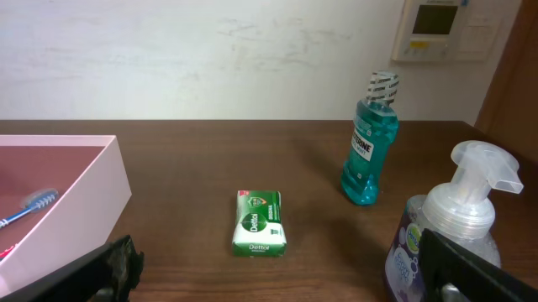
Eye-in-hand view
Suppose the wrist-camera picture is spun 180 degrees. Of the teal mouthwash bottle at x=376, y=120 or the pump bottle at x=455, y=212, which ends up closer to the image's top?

The pump bottle

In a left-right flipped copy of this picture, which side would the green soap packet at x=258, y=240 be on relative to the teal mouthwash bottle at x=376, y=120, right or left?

Right

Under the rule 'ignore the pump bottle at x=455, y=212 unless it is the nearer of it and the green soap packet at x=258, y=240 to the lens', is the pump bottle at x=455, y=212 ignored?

No

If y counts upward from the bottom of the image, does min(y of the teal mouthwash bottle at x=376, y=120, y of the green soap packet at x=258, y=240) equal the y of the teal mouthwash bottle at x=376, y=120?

No

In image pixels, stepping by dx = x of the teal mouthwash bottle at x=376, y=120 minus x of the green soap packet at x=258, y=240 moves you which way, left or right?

Right

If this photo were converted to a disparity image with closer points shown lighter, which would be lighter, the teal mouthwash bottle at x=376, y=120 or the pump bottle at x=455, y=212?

The pump bottle

